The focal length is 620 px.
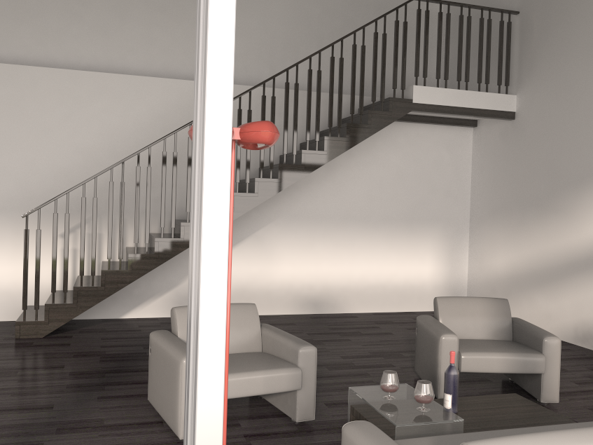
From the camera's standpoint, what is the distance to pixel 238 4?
899cm

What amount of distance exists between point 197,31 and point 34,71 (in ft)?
22.3

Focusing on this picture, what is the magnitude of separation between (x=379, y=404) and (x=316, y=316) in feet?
15.5

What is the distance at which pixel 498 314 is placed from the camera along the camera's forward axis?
533 centimetres

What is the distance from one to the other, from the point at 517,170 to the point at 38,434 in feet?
21.1

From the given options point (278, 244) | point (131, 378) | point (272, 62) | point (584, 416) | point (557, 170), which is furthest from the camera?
point (272, 62)

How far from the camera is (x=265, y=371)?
3966mm

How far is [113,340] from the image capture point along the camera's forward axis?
21.4 ft

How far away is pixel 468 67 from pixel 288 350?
16.8 feet

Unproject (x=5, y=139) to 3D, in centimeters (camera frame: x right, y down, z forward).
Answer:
(-339, -97, 727)

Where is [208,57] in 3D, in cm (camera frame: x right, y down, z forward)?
(-17, -32, 121)

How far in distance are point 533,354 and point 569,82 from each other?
386 cm

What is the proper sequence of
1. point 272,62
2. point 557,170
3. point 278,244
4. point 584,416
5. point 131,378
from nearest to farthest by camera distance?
1. point 584,416
2. point 131,378
3. point 557,170
4. point 278,244
5. point 272,62

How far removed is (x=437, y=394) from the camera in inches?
185

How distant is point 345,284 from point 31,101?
181 inches

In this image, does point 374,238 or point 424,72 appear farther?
point 374,238

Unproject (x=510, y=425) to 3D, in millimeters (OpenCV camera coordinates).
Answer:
(1224, 1164, 3555)

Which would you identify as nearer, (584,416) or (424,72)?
(584,416)

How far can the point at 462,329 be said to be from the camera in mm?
5277

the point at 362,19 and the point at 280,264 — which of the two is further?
the point at 362,19

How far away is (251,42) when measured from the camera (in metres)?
9.07

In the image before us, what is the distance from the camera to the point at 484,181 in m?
8.74

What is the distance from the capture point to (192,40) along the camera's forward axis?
28.9 ft
